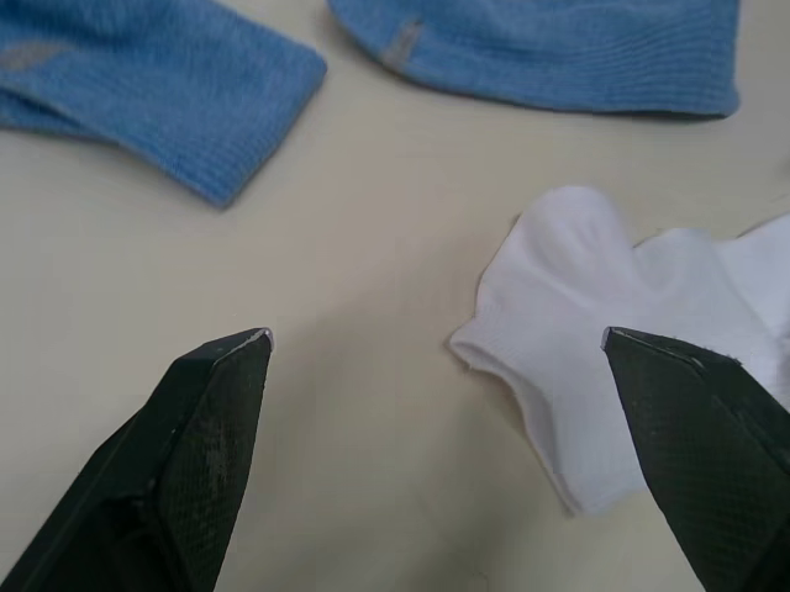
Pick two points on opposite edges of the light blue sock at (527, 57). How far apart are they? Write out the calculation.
Real size ≈ 16.1 cm
Edge pixels: (374, 57), (733, 57)
Apparent size = 733 - 374 = 359 px
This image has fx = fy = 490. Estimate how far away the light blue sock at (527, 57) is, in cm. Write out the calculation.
Depth = focal length × real size / apparent size = 490 × 16.1 / 359 = 22.0 cm
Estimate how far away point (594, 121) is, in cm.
21.3
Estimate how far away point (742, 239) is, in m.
0.188
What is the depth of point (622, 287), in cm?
16.5
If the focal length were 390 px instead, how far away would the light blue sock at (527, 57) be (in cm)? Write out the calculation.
Depth = focal length × real size / apparent size = 390 × 16.1 / 359 = 17.5 cm
